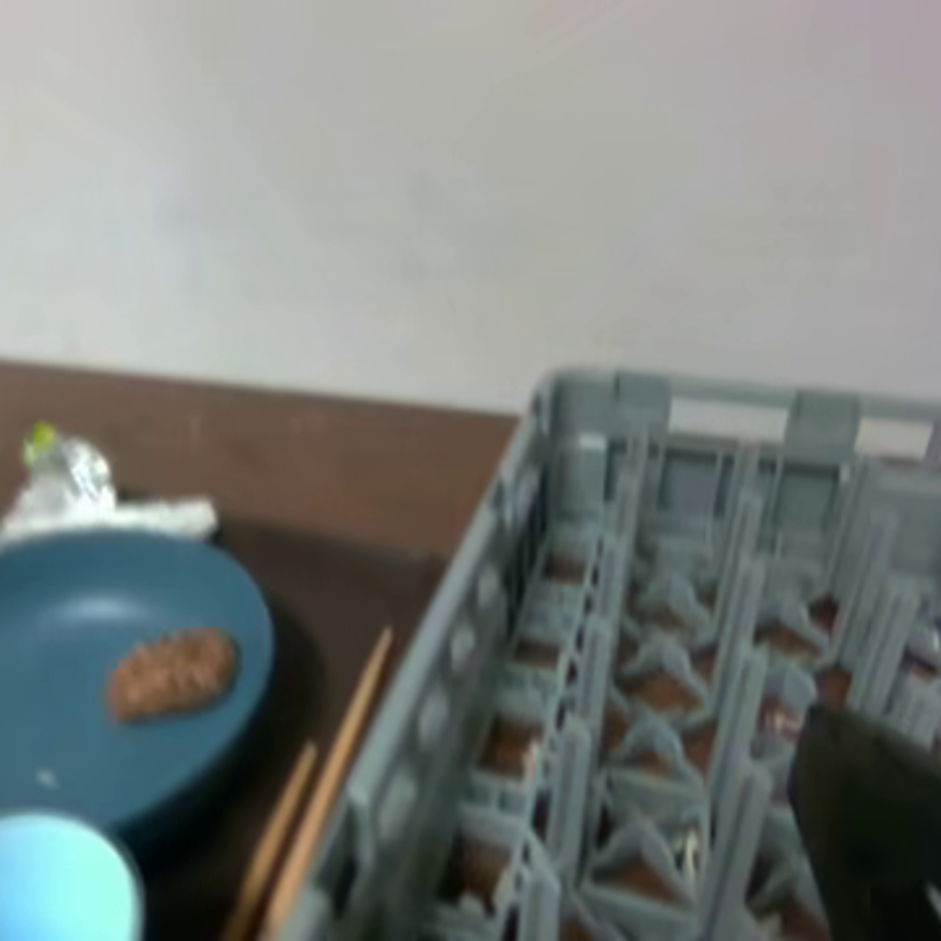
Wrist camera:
Question: what vertical direction in the picture gets the gripper away from the light-blue cup at [22, 879], down or up?
Answer: up

Question: Horizontally, is the light-blue cup at [22, 879] on the left of the gripper? Return a boolean.
Answer: true

Question: Along the gripper's pointing axis, does a displacement of 0.05 m bring the fingertips beyond the plane level with the light-blue cup at [22, 879]? Return a boolean.
Answer: false

